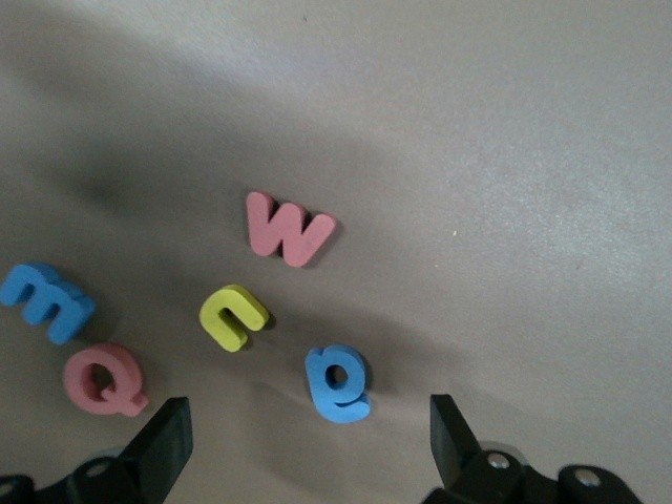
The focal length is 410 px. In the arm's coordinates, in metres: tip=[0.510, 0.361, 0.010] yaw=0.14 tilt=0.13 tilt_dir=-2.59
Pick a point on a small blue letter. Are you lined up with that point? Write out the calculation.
Small blue letter: pixel (338, 385)
Spot straight below the gripper: (315, 390)
Gap right in the picture: about 0.010 m
Gap up in the picture: about 0.001 m
Picture right, in the arm's axes = (cos(yaw), sin(yaw)) = (cos(0.14), sin(0.14)) = (0.990, 0.140)
Picture up, in the arm's axes = (-sin(yaw), cos(yaw)) = (-0.140, 0.990)
Move = gap right * picture right + gap up * picture up = 0.010 * (0.990, 0.140) + 0.001 * (-0.140, 0.990) = (0.010, 0.002) m
Target = tip + move = (0.510, 0.361) + (0.010, 0.002) = (0.520, 0.363) m
Distance to move = sqrt(0.010^2 + 0.002^2) = 0.010 m
Lined up (within 0.02 m)? 0.010 < 0.02, so yes
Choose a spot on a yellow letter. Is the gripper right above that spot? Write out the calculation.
Yellow letter: pixel (233, 316)
Spot straight below the gripper: (315, 390)
Gap right in the picture: about -0.036 m
Gap up in the picture: about 0.029 m
Picture right, in the arm's axes = (cos(yaw), sin(yaw)) = (cos(0.14), sin(0.14)) = (0.990, 0.140)
Picture up, in the arm's axes = (-sin(yaw), cos(yaw)) = (-0.140, 0.990)
Move = gap right * picture right + gap up * picture up = -0.036 * (0.990, 0.140) + 0.029 * (-0.140, 0.990) = (-0.040, 0.024) m
Target = tip + move = (0.510, 0.361) + (-0.040, 0.024) = (0.470, 0.385) m
Distance to move = sqrt((-0.040)^2 + 0.024^2) = 0.047 m
Lined up (within 0.02 m)? 0.047 >= 0.02, so no
